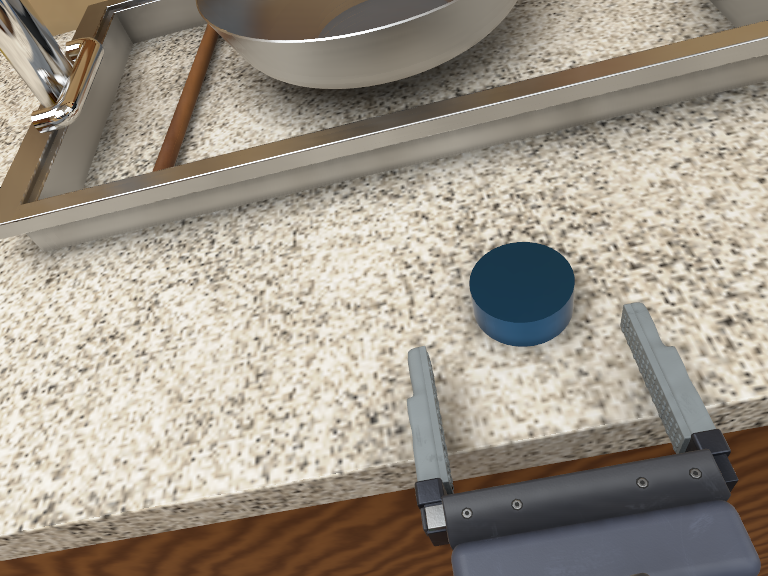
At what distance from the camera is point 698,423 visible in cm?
25.8

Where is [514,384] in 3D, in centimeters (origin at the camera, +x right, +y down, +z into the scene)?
(7.3, 5.4, 33.2)

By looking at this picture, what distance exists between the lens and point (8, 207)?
1.551ft

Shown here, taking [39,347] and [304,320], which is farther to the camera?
[39,347]

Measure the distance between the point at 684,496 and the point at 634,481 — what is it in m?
0.018

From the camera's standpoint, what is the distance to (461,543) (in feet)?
0.786

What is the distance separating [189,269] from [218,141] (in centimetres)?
15.6

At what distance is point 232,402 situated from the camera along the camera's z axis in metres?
0.366

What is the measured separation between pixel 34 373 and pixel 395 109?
0.351 meters

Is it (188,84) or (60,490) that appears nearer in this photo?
(60,490)

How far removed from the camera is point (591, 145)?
0.437 m

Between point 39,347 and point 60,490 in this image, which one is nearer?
point 60,490

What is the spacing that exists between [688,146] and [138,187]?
40.3 centimetres

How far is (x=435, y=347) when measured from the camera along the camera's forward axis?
359 millimetres

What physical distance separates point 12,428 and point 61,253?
16.2cm

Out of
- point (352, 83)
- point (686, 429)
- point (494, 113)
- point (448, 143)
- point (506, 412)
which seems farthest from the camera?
point (352, 83)

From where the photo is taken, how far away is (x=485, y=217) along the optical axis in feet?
1.364

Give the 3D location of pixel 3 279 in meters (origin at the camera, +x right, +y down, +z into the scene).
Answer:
(-0.316, -0.007, 0.490)

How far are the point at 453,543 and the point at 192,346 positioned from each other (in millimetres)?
235

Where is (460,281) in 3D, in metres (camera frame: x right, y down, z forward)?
(0.050, -0.004, 0.386)

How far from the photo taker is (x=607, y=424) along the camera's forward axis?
0.308m

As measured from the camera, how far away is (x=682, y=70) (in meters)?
0.413

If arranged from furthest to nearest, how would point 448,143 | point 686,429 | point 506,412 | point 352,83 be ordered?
point 352,83 > point 448,143 > point 506,412 > point 686,429
